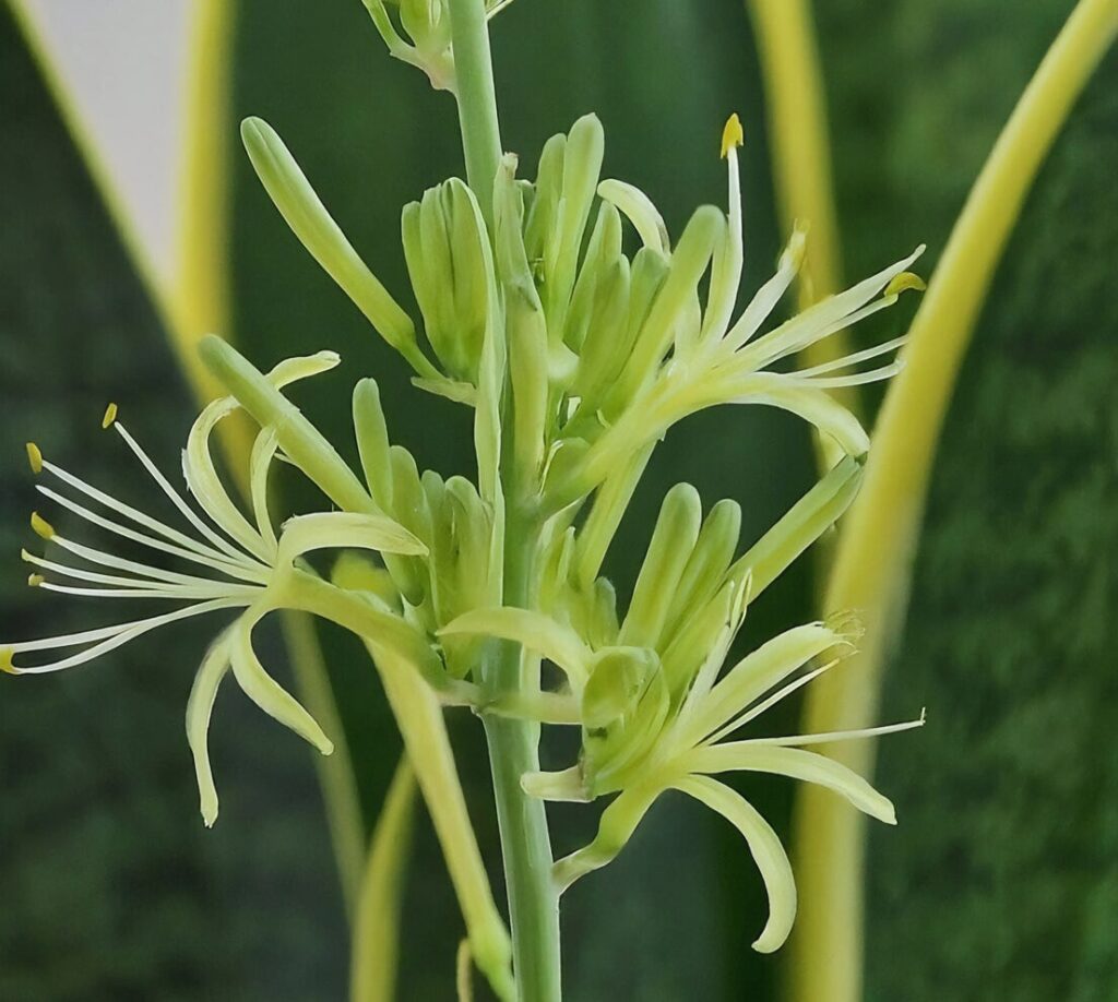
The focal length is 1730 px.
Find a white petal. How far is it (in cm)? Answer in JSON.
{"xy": [793, 771], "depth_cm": 12.5}
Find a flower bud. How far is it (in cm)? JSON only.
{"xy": [328, 239], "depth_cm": 12.7}
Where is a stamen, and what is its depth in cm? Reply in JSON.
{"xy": [151, 543], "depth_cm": 13.6}
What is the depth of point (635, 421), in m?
0.124
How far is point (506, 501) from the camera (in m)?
0.126
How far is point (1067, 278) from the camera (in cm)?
17.3
